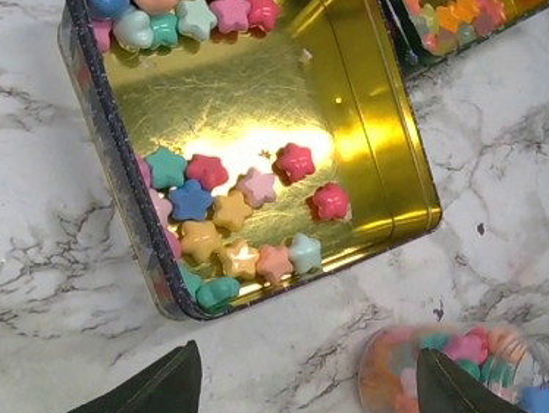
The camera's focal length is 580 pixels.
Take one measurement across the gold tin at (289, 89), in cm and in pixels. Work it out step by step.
Actual size ≈ 17.6 cm
Endpoints: (101, 157), (393, 53)
Size in the image = √((393 - 101)² + (157 - 53)²) = 310 px
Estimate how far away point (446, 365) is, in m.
0.127
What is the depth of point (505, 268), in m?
0.456
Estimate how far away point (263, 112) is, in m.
0.347
